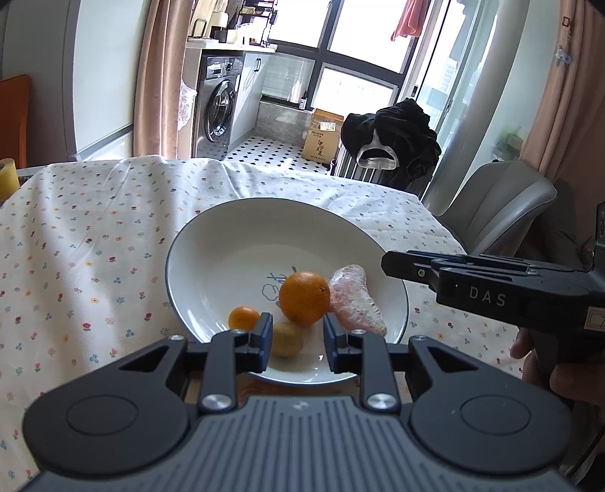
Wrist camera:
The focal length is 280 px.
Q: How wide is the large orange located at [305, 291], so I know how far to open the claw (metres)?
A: roughly 0.039m
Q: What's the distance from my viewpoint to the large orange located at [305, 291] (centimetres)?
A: roughly 20.7cm
